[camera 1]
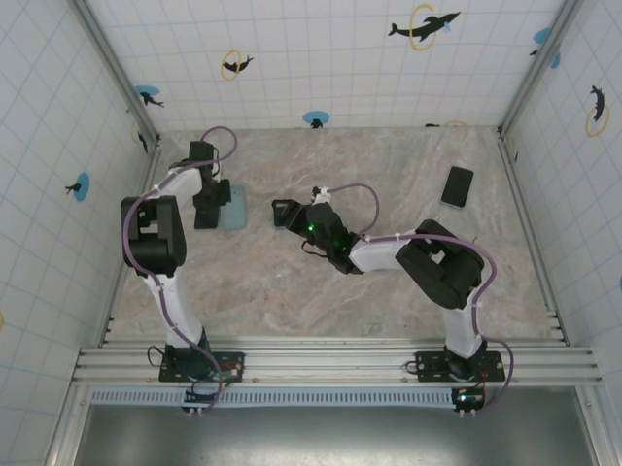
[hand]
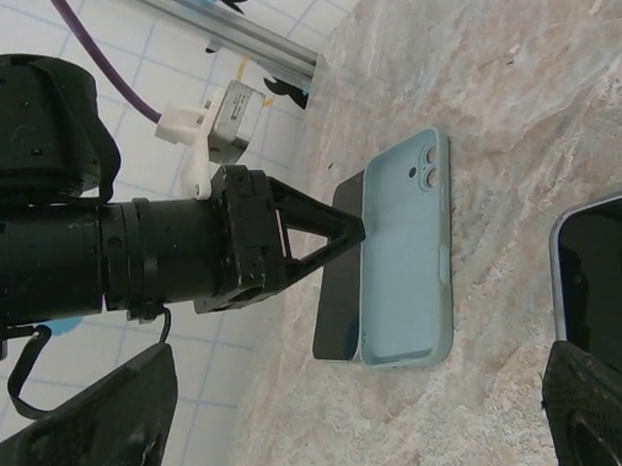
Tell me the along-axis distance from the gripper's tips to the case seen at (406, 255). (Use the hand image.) Looks like 18.5cm.
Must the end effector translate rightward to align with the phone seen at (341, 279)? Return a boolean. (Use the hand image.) False
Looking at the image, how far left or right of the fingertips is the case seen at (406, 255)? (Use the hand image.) For the case seen at (406, 255): 3.0cm right.
